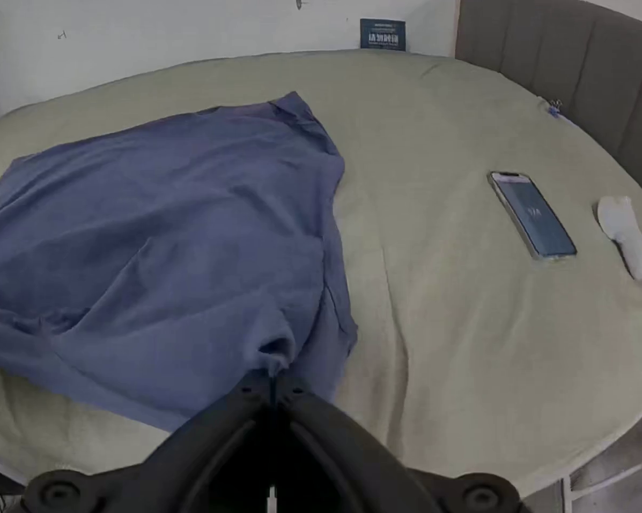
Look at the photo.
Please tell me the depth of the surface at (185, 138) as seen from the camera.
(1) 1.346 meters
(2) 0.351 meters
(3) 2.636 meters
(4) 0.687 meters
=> 2
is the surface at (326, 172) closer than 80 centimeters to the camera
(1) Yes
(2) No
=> 1
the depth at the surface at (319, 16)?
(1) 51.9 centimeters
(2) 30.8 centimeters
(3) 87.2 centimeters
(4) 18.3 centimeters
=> 3
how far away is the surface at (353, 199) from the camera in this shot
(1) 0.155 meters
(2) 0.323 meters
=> 2
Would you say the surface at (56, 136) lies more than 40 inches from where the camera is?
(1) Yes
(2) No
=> 2
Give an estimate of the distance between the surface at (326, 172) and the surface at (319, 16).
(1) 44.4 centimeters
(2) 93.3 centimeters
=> 2
